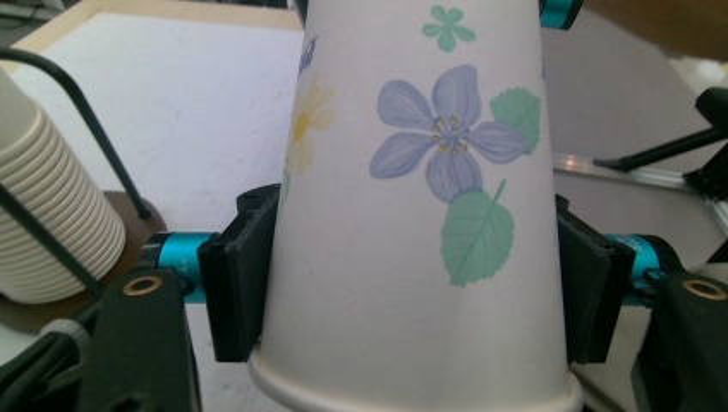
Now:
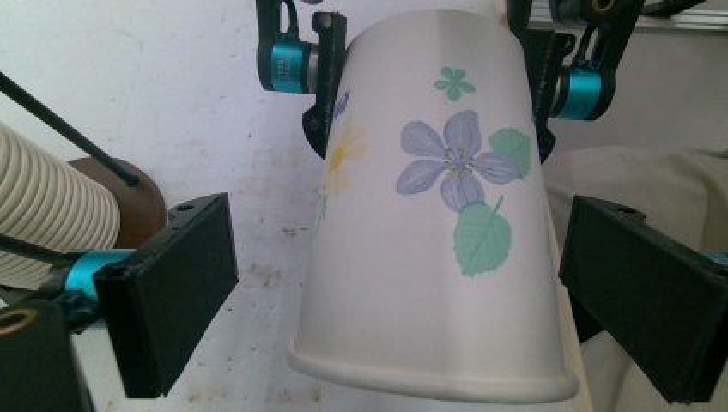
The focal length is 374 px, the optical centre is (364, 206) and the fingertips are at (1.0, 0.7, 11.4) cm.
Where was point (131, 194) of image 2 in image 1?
[139, 225]
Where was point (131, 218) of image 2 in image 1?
[133, 247]
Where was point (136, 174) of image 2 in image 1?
[149, 209]
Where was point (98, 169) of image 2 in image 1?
[122, 199]
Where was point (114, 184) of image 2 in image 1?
[127, 214]
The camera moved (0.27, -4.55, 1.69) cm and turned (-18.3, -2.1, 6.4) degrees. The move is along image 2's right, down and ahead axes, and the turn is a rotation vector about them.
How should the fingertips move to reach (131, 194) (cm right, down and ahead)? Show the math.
In image 1: (139, 225)
Lens distortion: small
Without the rotation = (139, 225) rotated by (18.3, 2.1, -6.4) degrees = (149, 129)
Shift in y = 129 - 194 = -65 px
Pixels from centre = 129 - 206 = -77 px
Depth = (focal length * move down - pixels from centre * move ahead) / shift = (374 * (-4.55) - (-77) * 1.69) / (-65) = (-1701.7 - (-130.13)) / (-65) = -1571.57 / (-65) = 24.2 cm
Right of the camera = (x - centre x) * depth / focal length = (131 - 364) * 24.2 / 374 = -15.1 cm
Down from the camera = (y - centre y) * depth / focal length = (194 - 206) * 24.2 / 374 = -0.8 cm
Offset = (right, down, depth) - fingertips = (-15.1, -0.8, 24.2) - (1.0, 0.7, 11.4) = (-16.1, -1.5, 12.8) cm
Would closing now pinch that exact spot? no
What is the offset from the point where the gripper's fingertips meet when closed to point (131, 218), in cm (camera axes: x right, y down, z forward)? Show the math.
In image 1: (133, 247)
Lens distortion: small
Without the rotation = (133, 247) rotated by (18.3, 2.1, -6.4) degrees = (150, 152)
Shift in y = 152 - 218 = -66 px
Pixels from centre = 152 - 206 = -54 px
Depth = (focal length * move down - pixels from centre * move ahead) / shift = (374 * (-4.55) - (-54) * 1.69) / (-66) = (-1701.7 - (-91.26)) / (-66) = -1610.44 / (-66) = 24.4 cm
Right of the camera: about -15.4 cm
Down from the camera: about 0.8 cm
Offset = (right, down, depth) - fingertips = (-15.4, 0.8, 24.4) - (1.0, 0.7, 11.4) = (-16.4, 0.1, 13.0) cm
Would closing now pinch that exact spot? no
